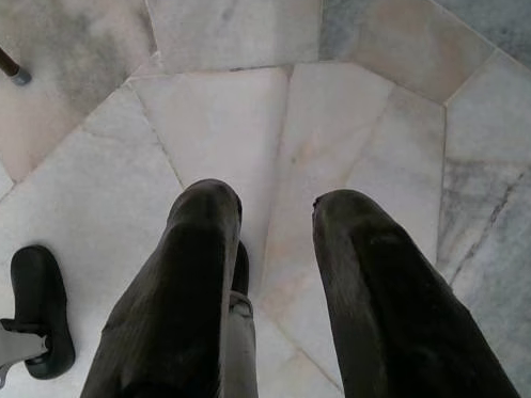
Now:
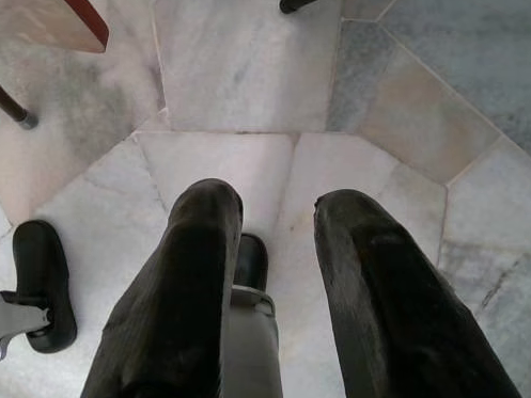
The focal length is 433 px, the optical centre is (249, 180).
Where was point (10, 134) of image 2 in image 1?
[5, 92]
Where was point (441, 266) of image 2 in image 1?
[446, 185]
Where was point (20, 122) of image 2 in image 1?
[14, 77]
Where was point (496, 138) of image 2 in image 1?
[490, 52]
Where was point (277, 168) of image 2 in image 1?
[273, 101]
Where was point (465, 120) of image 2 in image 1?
[457, 37]
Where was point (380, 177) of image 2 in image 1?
[378, 102]
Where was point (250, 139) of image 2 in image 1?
[244, 75]
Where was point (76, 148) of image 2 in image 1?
[72, 100]
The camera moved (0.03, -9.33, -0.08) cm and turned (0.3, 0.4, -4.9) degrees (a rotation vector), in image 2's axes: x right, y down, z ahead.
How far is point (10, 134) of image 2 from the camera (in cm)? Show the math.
Same point in image 1: (5, 92)
Lens distortion: small
Without the rotation = (5, 92) rotated by (-0.3, -0.4, 4.9) degrees = (10, 73)
Disparity in y = 73 - 134 = -61 px
Pixels from centre = 73 - 180 = -107 px
Depth = (focal length * move down - pixels from centre * move ahead) / disparity = (433 * (-9.33) - (-107) * (-0.08)) / (-61) = (-4039.89 - 8.56) / (-61) = -4048.45 / (-61) = 66.4 cm
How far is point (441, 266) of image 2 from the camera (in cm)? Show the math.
Same point in image 1: (446, 185)
Lens distortion: small
Without the rotation = (446, 185) rotated by (-0.3, -0.4, 4.9) degrees = (441, 204)
Disparity in y = 204 - 266 = -62 px
Pixels from centre = 204 - 180 = 24 px
Depth = (focal length * move down - pixels from centre * move ahead) / disparity = (433 * (-9.33) - 24 * (-0.08)) / (-62) = (-4039.89 - (-1.92)) / (-62) = -4037.97 / (-62) = 65.1 cm
